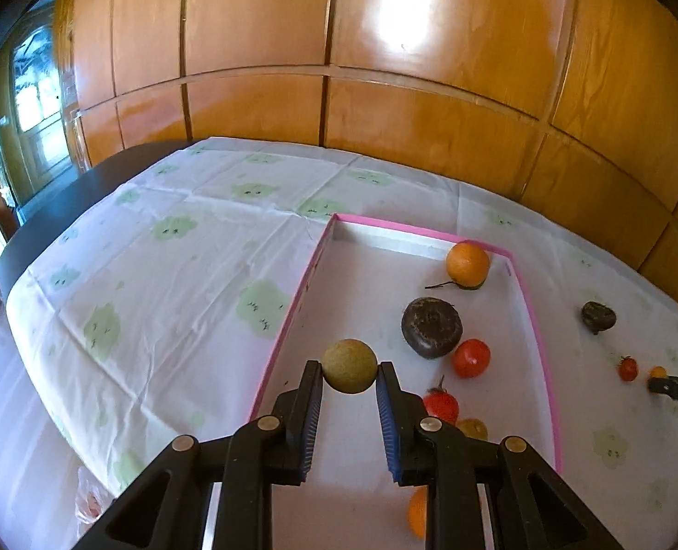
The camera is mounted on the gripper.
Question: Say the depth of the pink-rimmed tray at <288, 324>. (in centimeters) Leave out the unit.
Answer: 17.9

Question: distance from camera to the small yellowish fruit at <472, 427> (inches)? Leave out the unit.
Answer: 5.1

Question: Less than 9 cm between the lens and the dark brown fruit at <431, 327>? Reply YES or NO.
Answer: NO

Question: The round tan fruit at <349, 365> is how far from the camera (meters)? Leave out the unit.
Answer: 0.101

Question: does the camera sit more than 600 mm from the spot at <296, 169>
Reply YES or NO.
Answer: NO

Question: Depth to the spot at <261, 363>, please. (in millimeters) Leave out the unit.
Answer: 183

